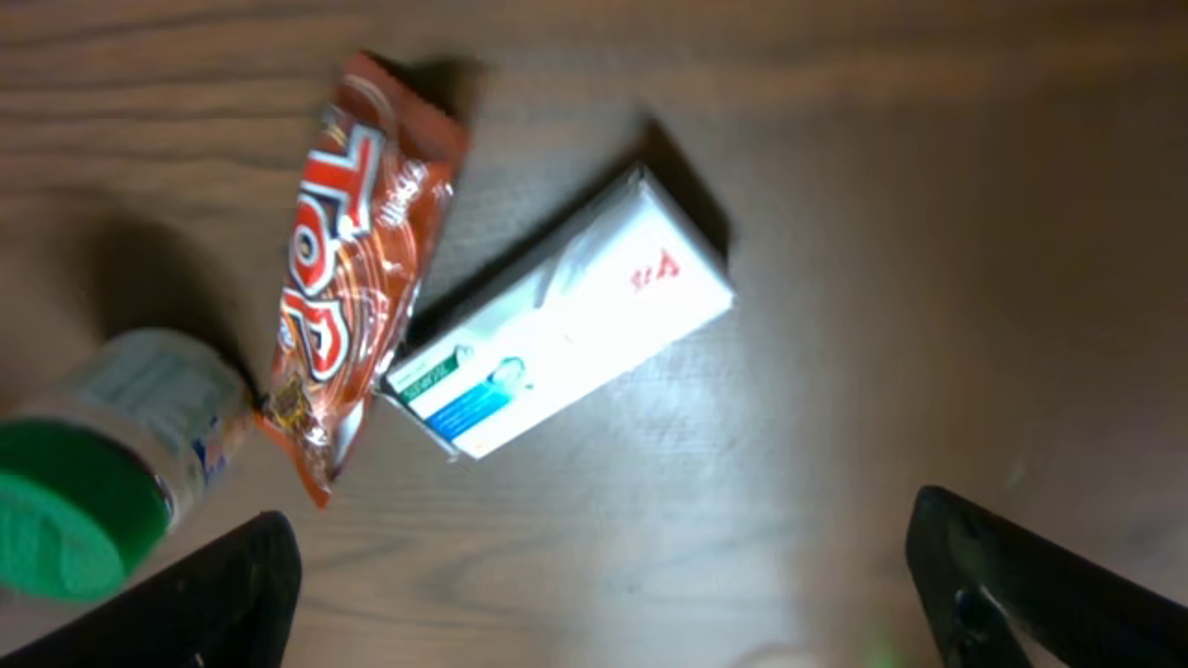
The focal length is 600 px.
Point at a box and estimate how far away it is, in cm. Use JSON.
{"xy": [620, 286], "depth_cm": 19.3}
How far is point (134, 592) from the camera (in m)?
0.068
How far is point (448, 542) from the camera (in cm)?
30.9
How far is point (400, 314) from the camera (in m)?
0.202
